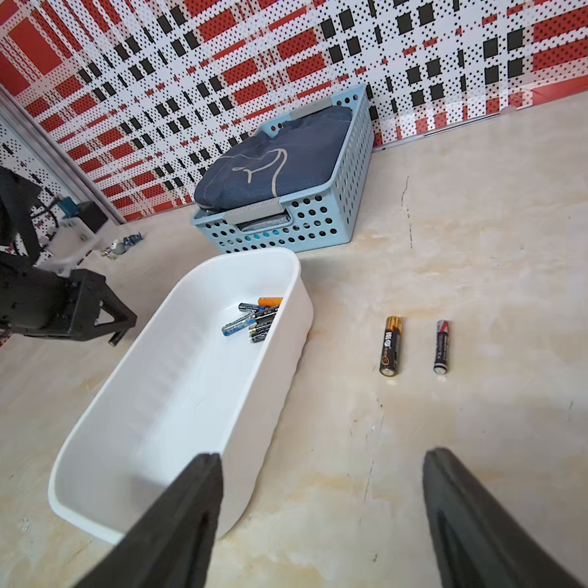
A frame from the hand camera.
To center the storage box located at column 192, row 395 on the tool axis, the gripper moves 13.1cm to the left and 15.2cm down.
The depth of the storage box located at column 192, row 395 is 33.6cm.
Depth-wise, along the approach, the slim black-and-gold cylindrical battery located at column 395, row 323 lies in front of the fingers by 18.2cm.
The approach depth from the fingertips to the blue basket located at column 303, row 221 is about 32.6cm.
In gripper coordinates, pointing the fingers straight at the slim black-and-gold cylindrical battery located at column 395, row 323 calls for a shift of 6.5cm to the right and 6.5cm down.
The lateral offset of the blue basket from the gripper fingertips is 2.1cm to the left.
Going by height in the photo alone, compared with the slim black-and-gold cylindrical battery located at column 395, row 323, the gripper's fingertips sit lower.
